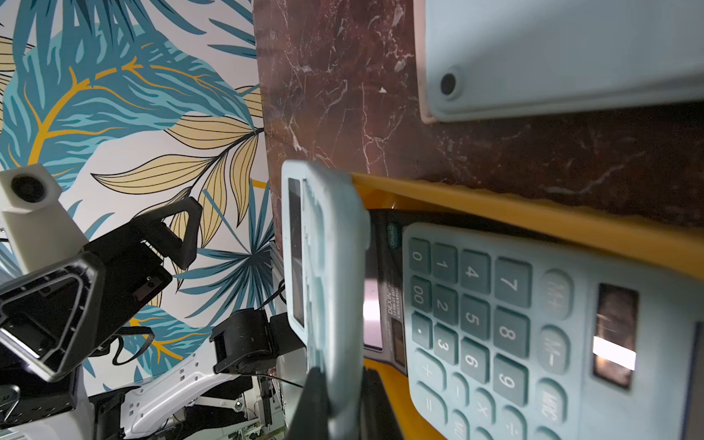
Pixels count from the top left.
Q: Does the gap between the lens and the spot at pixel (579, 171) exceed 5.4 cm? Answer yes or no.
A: yes
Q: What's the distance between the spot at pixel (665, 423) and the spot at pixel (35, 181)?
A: Measured in 3D, the distance from the spot at pixel (665, 423) to the spot at pixel (35, 181) is 38 cm.
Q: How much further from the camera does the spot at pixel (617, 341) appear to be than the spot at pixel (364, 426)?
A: The spot at pixel (617, 341) is farther from the camera than the spot at pixel (364, 426) by 3 cm.
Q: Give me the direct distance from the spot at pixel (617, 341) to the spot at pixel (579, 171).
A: In the real scene, the spot at pixel (617, 341) and the spot at pixel (579, 171) are separated by 6 cm, point to point.
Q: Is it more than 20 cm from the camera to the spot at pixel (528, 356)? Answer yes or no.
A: no
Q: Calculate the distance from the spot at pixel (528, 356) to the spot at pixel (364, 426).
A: As the crow flies, the spot at pixel (528, 356) to the spot at pixel (364, 426) is 9 cm.
